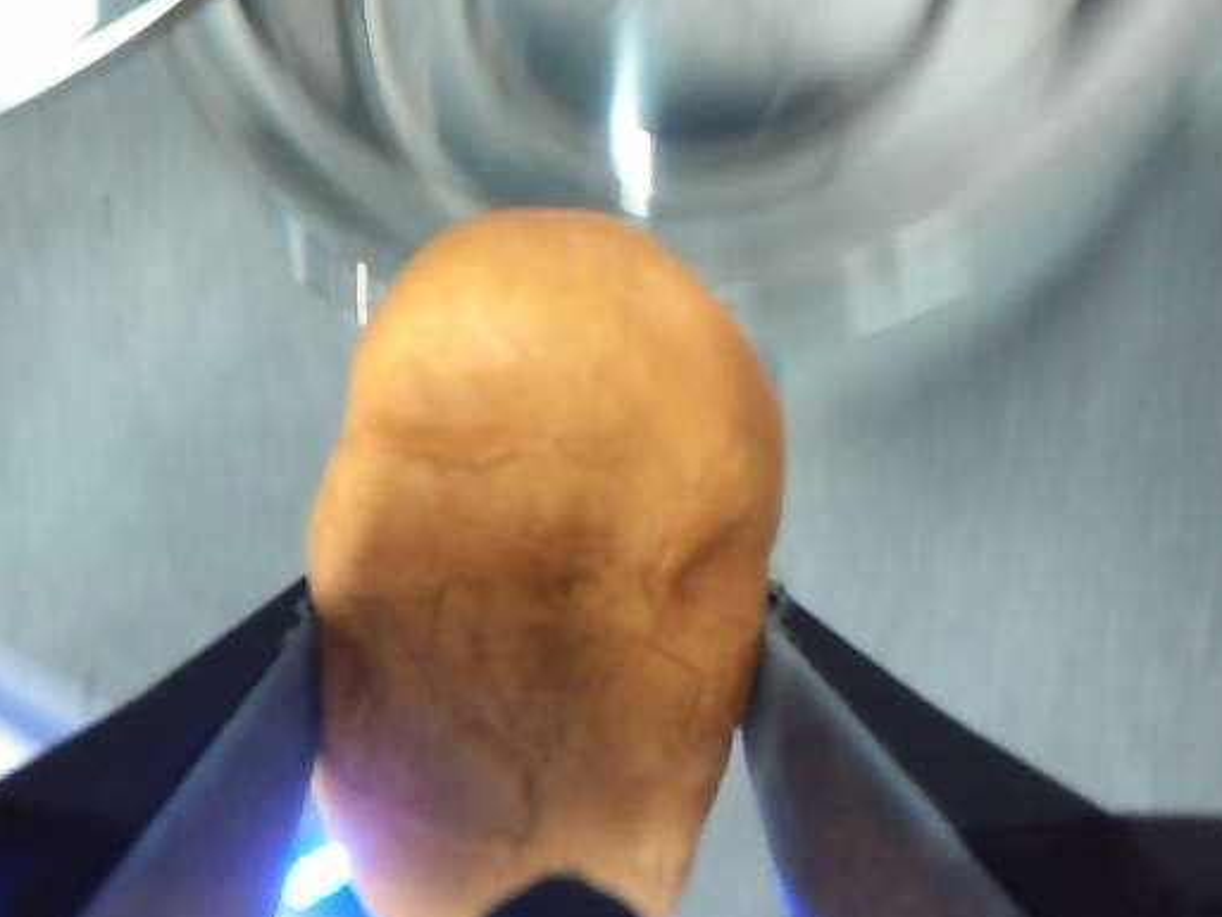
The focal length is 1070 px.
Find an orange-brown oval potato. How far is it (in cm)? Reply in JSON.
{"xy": [546, 508], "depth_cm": 10.3}
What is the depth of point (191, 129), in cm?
37.4
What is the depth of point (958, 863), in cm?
7.7
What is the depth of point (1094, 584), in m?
0.296
